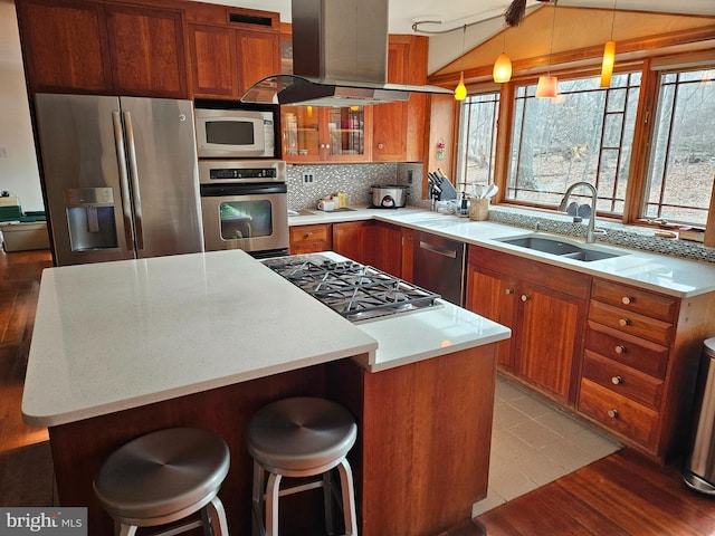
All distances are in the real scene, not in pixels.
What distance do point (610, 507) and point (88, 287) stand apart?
2.36 metres

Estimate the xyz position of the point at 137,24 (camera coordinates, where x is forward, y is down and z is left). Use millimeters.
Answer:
(3107, -1552, 1395)

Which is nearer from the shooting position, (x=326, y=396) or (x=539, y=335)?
(x=326, y=396)

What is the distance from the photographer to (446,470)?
70.6 inches

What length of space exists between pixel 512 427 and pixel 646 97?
2.12m

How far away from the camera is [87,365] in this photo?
129 cm

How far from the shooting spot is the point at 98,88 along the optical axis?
3088 mm

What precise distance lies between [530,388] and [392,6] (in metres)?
2.65

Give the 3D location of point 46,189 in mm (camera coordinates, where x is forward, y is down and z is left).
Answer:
(2990, -482, 1903)

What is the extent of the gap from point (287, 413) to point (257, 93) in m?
1.28

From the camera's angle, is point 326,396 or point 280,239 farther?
point 280,239

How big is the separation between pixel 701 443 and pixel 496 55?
2818 mm

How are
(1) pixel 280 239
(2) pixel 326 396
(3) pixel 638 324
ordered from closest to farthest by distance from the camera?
1. (2) pixel 326 396
2. (3) pixel 638 324
3. (1) pixel 280 239

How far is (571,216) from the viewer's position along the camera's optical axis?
11.1ft

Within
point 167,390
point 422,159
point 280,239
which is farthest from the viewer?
point 422,159

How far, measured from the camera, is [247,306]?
1.75 meters

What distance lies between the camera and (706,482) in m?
2.15

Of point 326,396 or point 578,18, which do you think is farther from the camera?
point 578,18

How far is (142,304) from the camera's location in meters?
1.79

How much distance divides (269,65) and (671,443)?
3.39 metres

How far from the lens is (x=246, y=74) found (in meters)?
3.51

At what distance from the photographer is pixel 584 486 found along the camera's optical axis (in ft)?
7.22

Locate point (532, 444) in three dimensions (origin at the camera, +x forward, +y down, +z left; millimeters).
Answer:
(2506, 908, -896)
